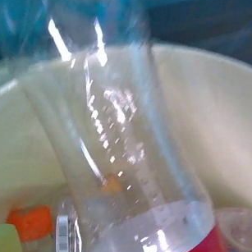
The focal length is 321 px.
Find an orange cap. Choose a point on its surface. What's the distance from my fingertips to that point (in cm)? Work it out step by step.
Where the fingertips would meet: at (177, 242), depth ≈ 9.3 cm
Orange cap: at (32, 221), depth ≈ 23.0 cm
Ahead = object depth - fingertip depth = 23.0 - 9.3 = 13.7 cm
Right of the fingertips ≈ -10.3 cm
Down from the fingertips ≈ 3.5 cm
Total distance = √(ahead² + right² + down²) = √(13.7² + (-10.3)² + 3.5²) = 17.5 cm
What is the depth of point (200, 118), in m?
0.235
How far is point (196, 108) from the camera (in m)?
0.226
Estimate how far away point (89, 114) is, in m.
0.148
